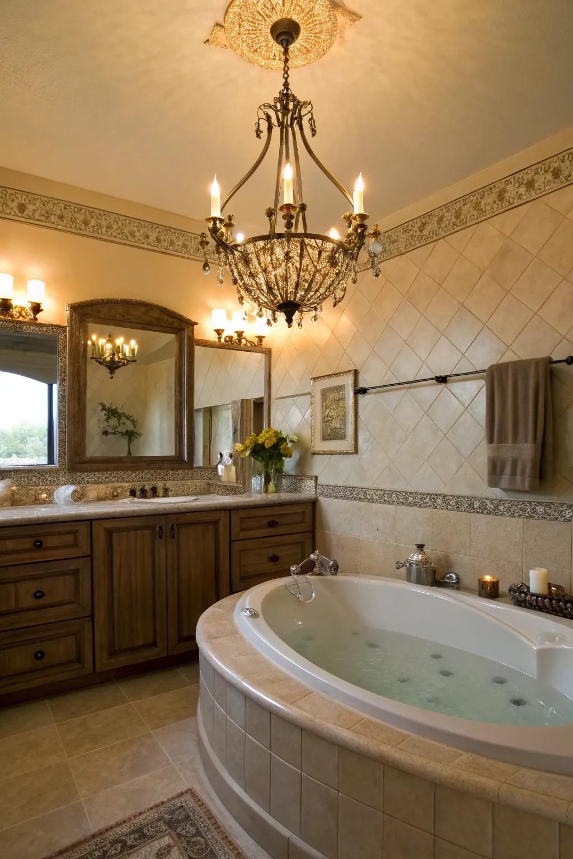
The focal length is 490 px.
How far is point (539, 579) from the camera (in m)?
2.086
